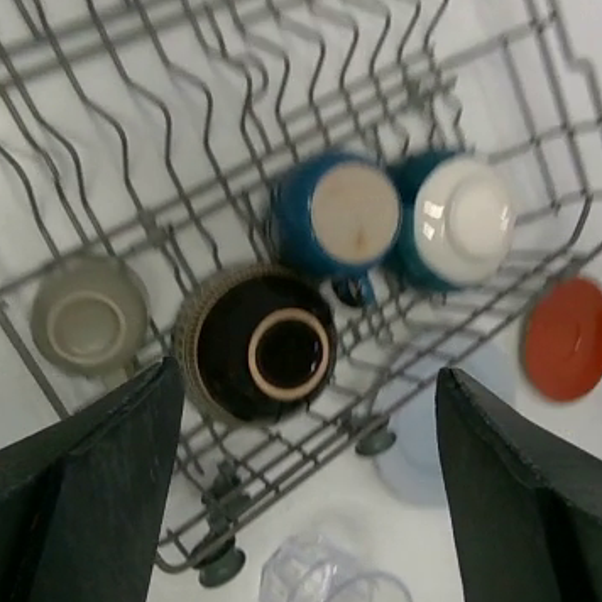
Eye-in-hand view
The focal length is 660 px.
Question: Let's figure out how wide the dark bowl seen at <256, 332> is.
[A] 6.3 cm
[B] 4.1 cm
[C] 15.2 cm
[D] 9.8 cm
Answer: D

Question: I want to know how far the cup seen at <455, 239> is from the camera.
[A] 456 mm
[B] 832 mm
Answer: A

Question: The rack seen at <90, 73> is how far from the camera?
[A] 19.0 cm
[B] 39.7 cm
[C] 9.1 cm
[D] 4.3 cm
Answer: B

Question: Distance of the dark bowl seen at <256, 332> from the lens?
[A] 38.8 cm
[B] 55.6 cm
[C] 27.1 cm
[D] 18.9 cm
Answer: A

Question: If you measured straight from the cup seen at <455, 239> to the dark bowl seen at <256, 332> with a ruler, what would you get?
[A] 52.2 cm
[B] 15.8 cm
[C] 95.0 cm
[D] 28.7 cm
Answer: B

